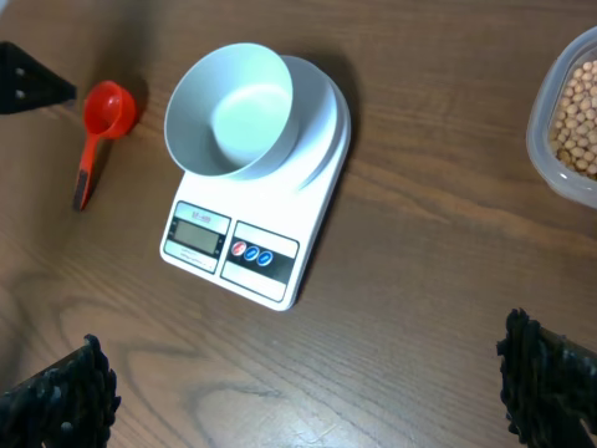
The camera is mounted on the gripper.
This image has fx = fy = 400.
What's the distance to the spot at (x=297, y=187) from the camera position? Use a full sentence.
From the lens, the spot at (x=297, y=187) is about 34.4 cm away.

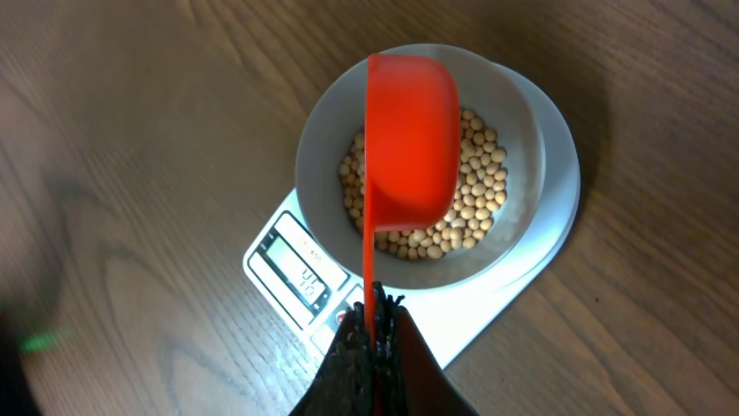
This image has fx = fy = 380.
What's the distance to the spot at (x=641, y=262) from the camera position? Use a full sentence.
From the lens, the spot at (x=641, y=262) is about 21.6 cm away.

